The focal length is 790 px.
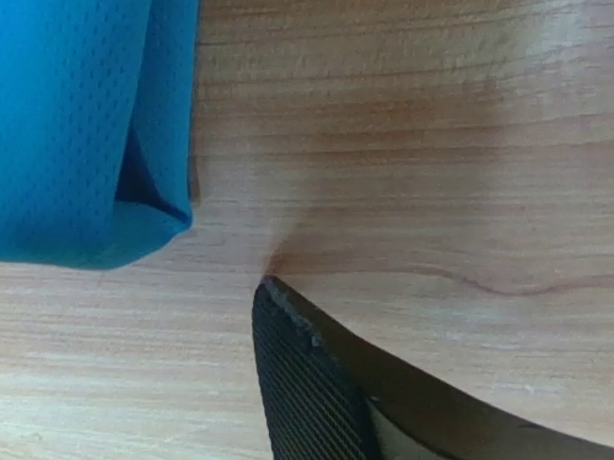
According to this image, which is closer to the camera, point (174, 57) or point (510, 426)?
point (510, 426)

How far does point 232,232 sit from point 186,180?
0.015 m

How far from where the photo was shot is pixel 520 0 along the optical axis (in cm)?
12.0

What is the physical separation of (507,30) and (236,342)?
0.258 ft

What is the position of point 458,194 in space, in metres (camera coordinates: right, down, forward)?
(0.024, -0.006, 0.139)

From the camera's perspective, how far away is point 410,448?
0.076m

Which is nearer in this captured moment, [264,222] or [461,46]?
[461,46]

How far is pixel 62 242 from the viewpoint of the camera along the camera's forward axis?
12.5cm

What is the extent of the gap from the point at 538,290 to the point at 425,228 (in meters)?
0.022

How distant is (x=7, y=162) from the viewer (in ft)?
0.394

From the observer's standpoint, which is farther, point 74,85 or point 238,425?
point 238,425

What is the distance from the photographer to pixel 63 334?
16.7 cm

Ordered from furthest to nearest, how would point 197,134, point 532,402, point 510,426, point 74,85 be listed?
point 532,402 → point 197,134 → point 74,85 → point 510,426

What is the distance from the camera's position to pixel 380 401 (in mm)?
92

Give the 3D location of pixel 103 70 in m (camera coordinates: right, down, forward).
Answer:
(-0.029, -0.023, 0.111)

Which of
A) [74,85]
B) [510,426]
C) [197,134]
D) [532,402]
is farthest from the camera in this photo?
[532,402]

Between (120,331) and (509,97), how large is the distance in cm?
8.8

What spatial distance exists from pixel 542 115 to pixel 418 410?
0.059m

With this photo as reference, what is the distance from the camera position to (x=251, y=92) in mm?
131

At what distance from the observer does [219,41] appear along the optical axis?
12.6cm

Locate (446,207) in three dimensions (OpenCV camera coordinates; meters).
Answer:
(0.022, -0.004, 0.140)

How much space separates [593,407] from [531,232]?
0.134ft

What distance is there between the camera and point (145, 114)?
0.391 feet
